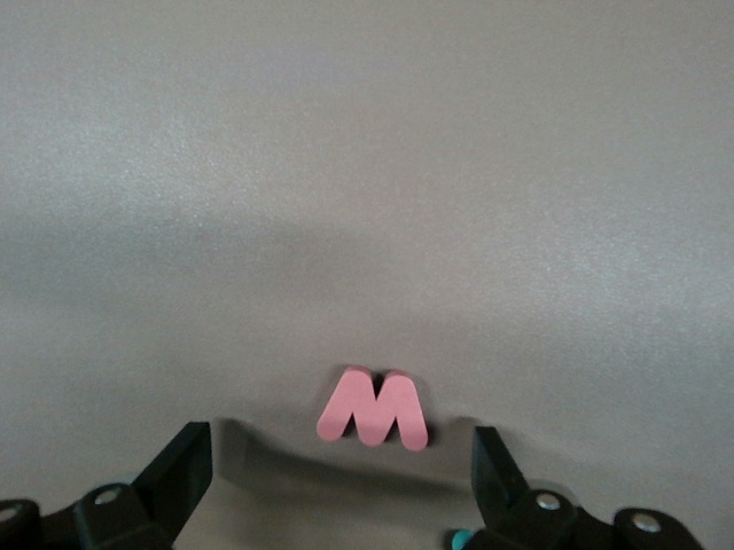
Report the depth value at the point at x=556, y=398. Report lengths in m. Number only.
0.148
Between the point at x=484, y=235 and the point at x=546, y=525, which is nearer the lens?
point at x=546, y=525
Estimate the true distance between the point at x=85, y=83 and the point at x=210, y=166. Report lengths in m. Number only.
0.053
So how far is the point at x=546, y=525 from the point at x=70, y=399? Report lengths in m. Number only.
0.157
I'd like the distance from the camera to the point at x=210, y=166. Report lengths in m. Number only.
0.151
